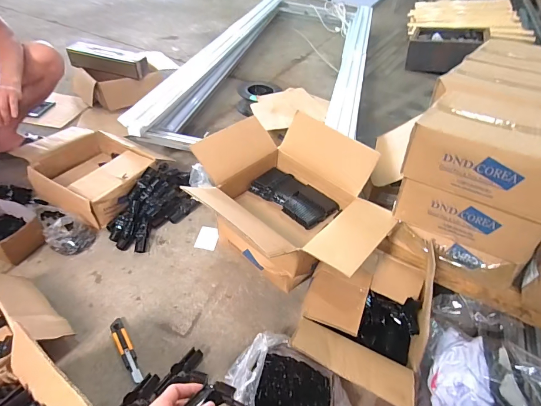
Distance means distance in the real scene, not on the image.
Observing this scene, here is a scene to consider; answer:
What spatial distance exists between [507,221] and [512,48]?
30.41 inches

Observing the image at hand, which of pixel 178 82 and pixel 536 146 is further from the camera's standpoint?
pixel 178 82

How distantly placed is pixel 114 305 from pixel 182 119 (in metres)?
0.87

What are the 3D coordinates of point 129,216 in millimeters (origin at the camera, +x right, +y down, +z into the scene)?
(-467, 45, 1137)

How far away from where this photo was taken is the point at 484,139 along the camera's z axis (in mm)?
678

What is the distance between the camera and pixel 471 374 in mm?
734

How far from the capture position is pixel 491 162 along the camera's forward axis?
26.57 inches

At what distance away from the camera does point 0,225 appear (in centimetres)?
109.7

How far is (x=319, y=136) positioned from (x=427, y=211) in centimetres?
38.2

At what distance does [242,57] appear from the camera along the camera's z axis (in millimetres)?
2220

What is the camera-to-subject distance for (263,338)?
0.78 meters

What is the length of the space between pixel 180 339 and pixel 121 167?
2.075 feet

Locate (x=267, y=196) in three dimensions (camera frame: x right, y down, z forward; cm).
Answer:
(-1.0, -2.0, 107.3)

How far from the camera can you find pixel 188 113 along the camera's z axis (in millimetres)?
1565

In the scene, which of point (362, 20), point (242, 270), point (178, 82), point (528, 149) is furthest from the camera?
point (362, 20)

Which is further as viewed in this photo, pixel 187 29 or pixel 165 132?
pixel 187 29

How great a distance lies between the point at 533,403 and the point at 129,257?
3.667 feet

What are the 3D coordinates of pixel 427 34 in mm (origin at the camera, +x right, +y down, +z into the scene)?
(1045, -1122, 2295)

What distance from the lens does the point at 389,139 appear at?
1372 mm

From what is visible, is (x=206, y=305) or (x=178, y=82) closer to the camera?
(x=206, y=305)

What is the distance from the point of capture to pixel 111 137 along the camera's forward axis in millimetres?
1311

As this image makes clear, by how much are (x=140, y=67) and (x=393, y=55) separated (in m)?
1.77

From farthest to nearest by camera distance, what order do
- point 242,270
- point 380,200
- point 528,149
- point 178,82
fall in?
point 178,82 → point 380,200 → point 242,270 → point 528,149
